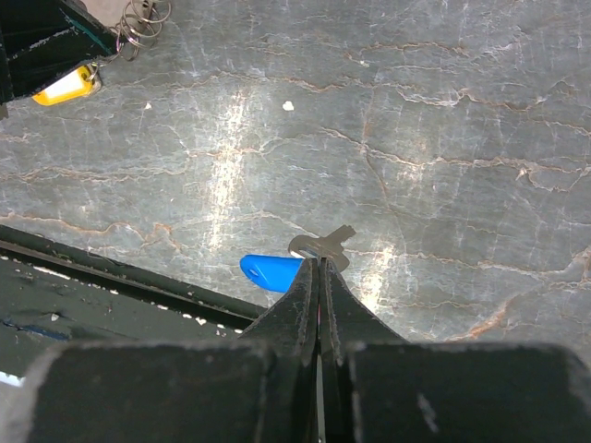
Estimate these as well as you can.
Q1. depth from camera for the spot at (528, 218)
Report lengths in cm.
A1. Estimated at 25.3 centimeters.

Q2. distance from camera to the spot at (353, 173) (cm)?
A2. Looks like 26.8 centimeters.

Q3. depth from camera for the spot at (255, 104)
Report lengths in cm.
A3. Maybe 26.7 centimeters.

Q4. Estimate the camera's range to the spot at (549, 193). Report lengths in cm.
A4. Around 24.6 centimeters.

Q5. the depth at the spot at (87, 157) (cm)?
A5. The camera is 30.2 centimeters from the spot at (87, 157).

